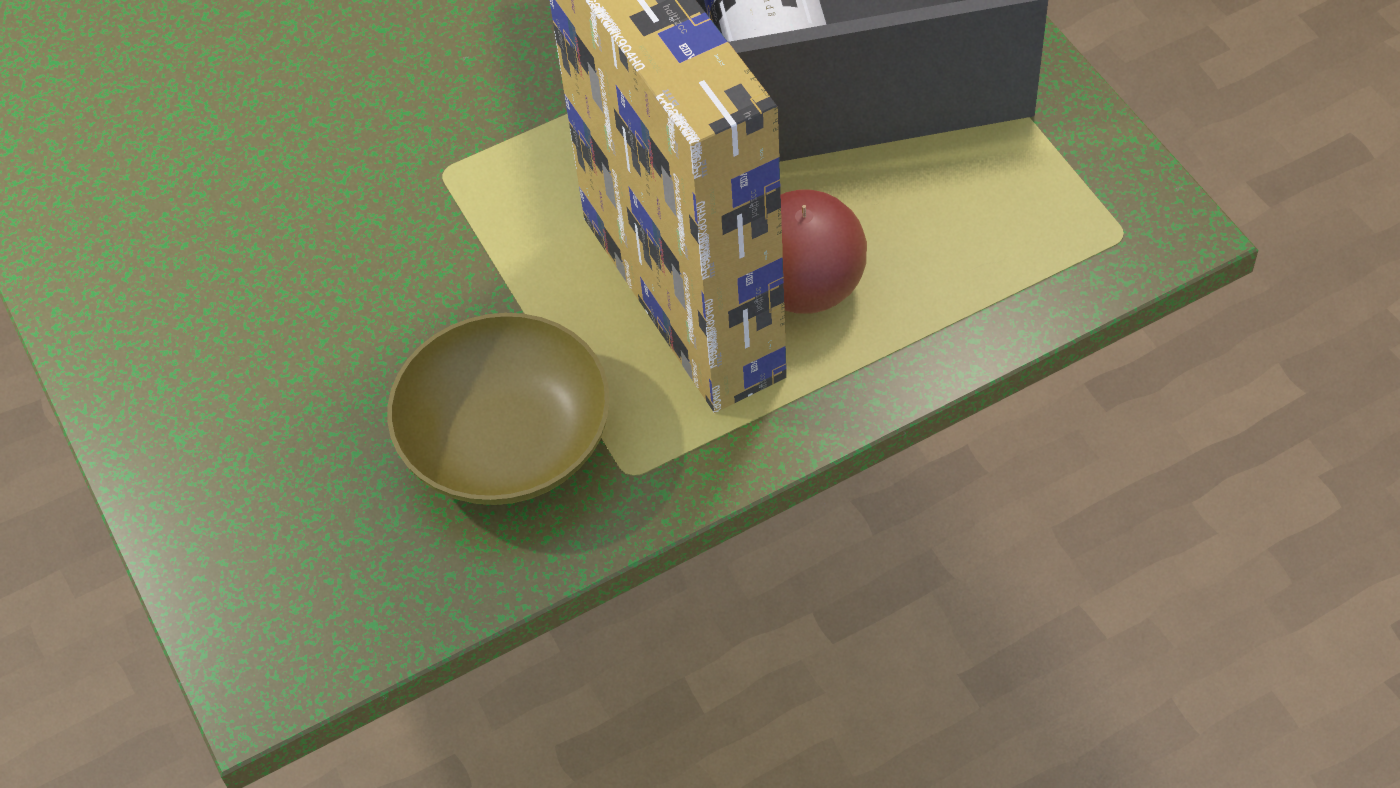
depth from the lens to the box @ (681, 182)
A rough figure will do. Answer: 123 cm
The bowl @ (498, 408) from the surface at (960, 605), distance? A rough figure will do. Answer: 83 cm
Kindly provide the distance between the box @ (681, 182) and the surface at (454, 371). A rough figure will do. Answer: 27 cm
